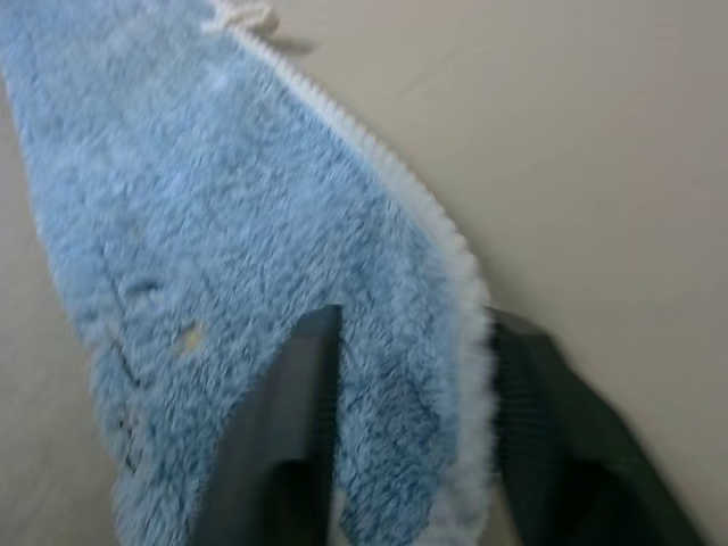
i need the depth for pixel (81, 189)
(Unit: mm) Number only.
131
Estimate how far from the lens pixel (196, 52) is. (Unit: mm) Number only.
157
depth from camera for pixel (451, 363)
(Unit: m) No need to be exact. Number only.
0.09
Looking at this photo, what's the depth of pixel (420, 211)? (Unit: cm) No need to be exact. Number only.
11
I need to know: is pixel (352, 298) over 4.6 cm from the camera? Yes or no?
Yes.
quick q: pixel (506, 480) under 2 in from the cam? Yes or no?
No.
